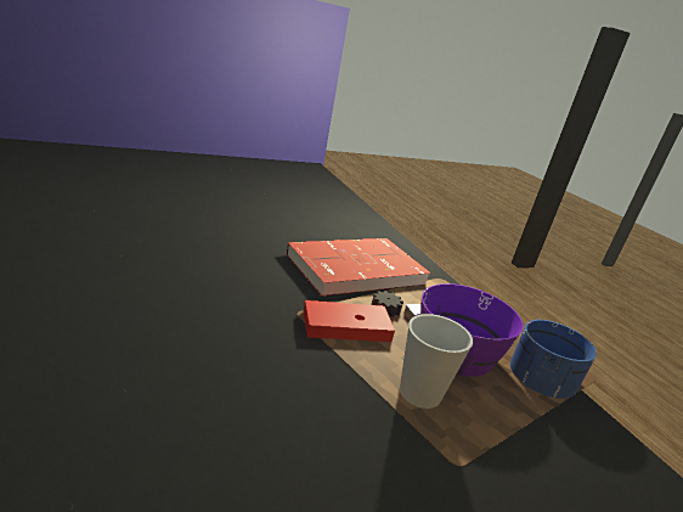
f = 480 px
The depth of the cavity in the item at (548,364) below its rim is 0.065 m.
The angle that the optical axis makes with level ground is 24 deg.
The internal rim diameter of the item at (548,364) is 0.096 m.
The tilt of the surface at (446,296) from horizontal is 79 deg.
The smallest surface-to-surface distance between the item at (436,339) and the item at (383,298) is 0.152 m.
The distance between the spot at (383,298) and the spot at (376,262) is 0.127 m.
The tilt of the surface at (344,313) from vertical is 90 deg.
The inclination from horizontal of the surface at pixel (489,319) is 76 deg.
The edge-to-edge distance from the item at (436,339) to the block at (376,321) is 0.081 m.
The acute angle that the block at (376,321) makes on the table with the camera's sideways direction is 9 deg.
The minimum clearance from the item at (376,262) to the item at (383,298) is 0.034 m.
